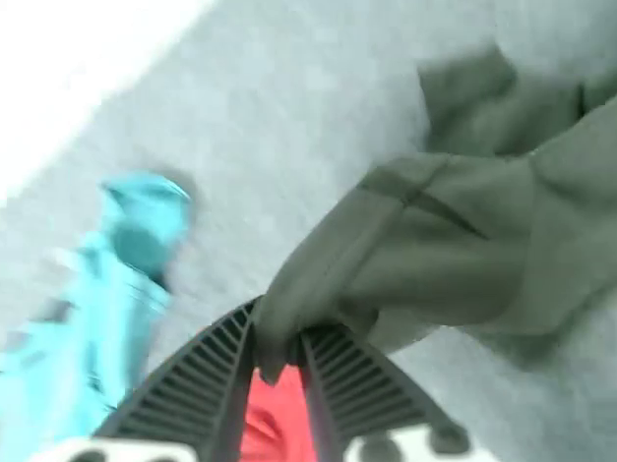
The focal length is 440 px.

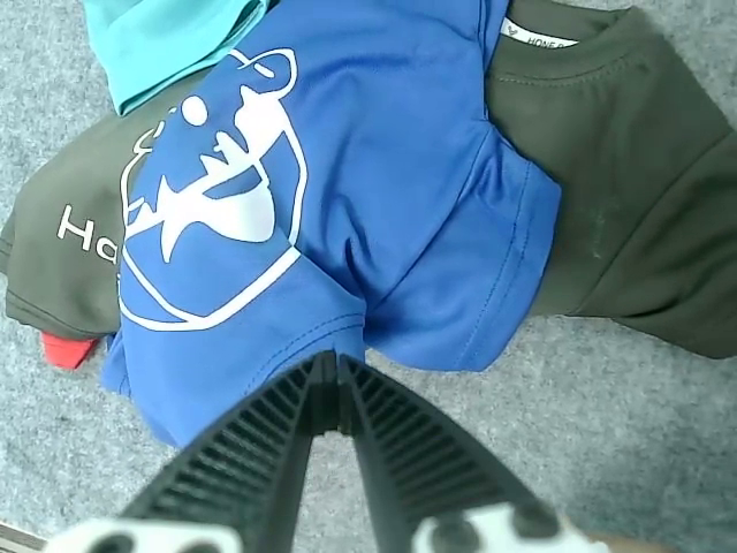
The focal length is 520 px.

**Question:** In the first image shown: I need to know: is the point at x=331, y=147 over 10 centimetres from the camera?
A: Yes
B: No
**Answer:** A: Yes

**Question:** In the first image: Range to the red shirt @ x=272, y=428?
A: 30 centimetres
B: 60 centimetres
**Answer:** A: 30 centimetres

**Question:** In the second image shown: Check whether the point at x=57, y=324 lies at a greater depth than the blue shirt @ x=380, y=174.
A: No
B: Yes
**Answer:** B: Yes

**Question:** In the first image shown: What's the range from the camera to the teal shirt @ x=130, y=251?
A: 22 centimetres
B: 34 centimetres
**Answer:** B: 34 centimetres

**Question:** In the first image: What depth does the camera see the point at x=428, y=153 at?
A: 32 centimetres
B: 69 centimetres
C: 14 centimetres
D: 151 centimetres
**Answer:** A: 32 centimetres

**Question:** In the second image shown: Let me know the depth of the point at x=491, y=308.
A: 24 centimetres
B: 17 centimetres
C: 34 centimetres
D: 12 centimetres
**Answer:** A: 24 centimetres

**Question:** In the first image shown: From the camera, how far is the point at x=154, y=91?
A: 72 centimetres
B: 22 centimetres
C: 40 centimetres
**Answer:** C: 40 centimetres

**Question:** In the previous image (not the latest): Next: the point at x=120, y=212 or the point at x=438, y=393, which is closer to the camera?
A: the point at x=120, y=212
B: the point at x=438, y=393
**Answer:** B: the point at x=438, y=393

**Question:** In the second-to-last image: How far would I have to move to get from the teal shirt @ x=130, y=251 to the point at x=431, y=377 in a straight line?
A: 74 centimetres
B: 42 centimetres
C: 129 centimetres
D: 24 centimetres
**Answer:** D: 24 centimetres

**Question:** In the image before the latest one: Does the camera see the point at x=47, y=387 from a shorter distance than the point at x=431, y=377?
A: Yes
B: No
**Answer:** B: No

